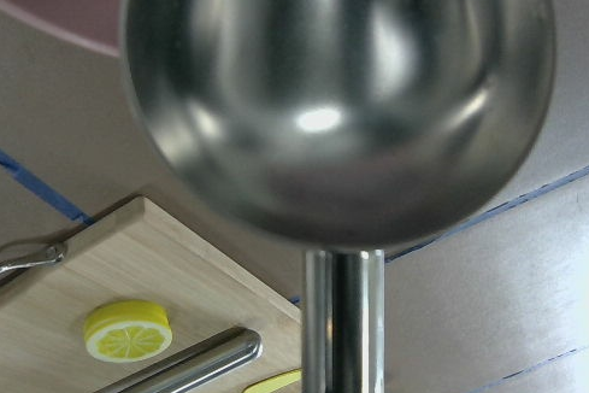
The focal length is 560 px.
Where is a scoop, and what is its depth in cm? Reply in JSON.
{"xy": [339, 30], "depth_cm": 9.5}
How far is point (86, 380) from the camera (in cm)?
45.0
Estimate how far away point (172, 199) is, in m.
0.351
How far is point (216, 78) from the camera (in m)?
0.100
